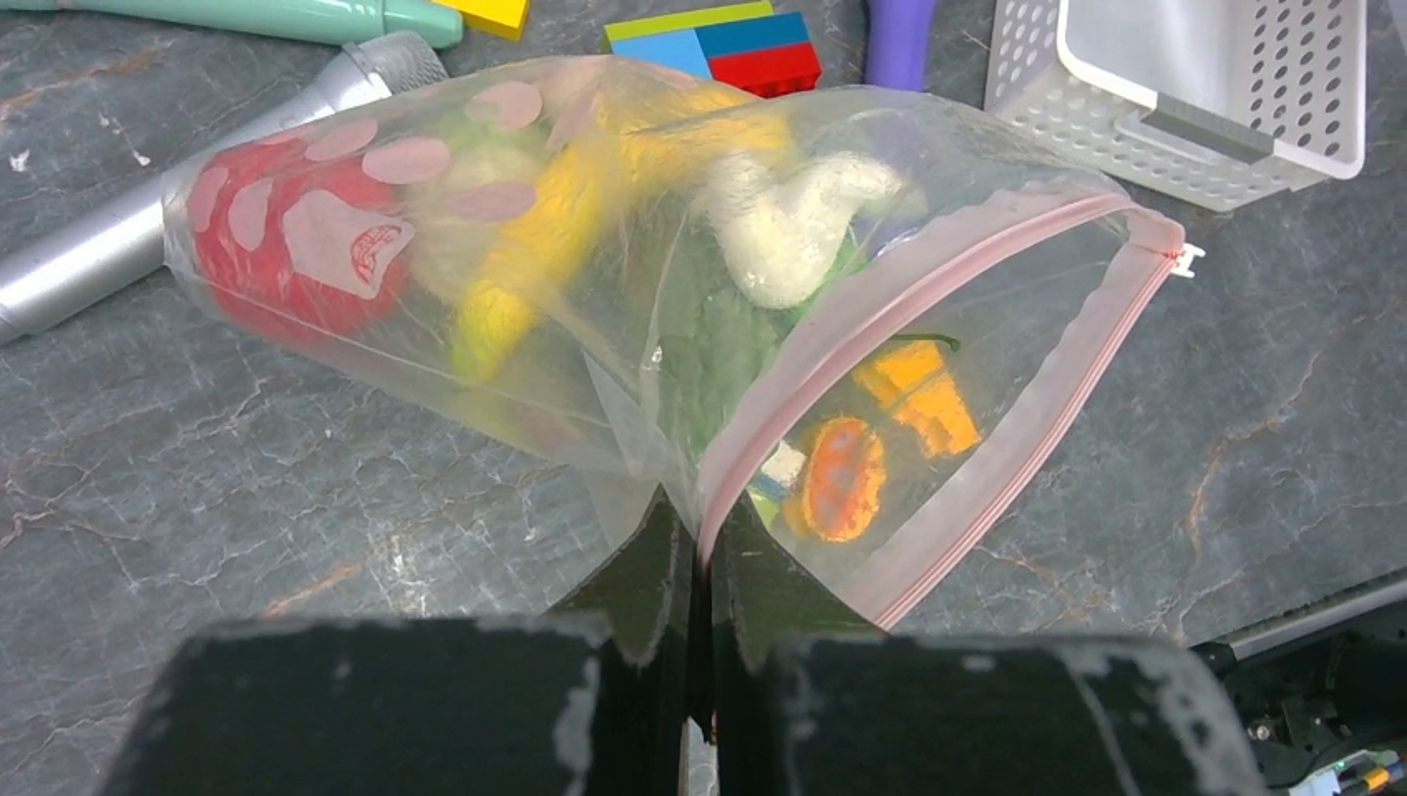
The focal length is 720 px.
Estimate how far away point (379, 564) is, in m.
0.33
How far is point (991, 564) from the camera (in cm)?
40.7
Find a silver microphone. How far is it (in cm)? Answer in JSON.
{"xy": [60, 274], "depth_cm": 30.2}
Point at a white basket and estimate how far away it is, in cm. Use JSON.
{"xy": [1228, 141], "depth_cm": 40.7}
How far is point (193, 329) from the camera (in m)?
0.33
